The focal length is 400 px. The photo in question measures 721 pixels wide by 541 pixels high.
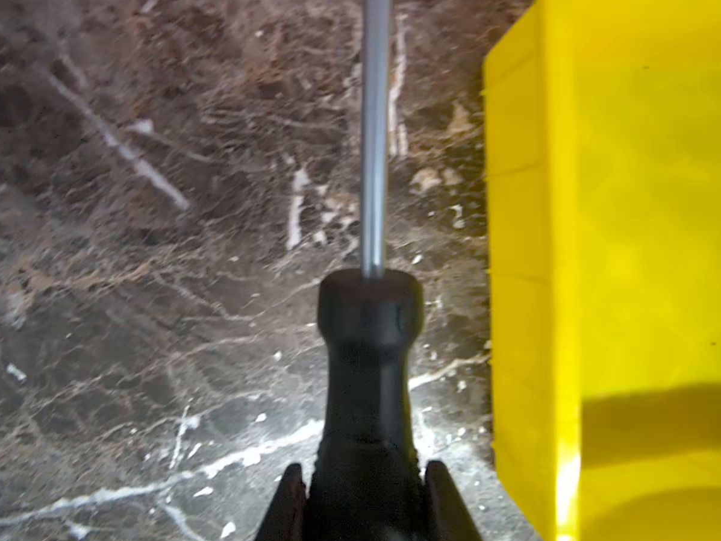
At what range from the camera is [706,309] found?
0.785ft

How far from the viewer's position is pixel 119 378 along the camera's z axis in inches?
8.10

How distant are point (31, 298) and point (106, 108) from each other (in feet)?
0.304

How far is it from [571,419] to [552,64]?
0.122 m

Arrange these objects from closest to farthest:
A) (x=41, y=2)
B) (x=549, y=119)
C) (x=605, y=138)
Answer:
(x=549, y=119), (x=41, y=2), (x=605, y=138)

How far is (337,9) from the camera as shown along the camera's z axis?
0.206 m

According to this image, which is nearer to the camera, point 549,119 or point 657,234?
point 549,119

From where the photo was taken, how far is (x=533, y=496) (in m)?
0.178

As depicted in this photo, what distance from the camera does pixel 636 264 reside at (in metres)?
0.232

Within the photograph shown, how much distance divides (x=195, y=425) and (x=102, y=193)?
4.59 inches

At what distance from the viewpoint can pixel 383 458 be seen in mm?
70

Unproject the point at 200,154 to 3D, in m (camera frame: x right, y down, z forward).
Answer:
(-0.080, -0.055, 0.203)

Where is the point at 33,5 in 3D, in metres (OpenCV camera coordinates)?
(-0.154, -0.117, 0.190)

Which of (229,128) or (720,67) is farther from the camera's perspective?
(720,67)

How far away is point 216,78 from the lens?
0.202 m

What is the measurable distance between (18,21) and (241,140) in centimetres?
11.2

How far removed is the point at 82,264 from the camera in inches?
7.89
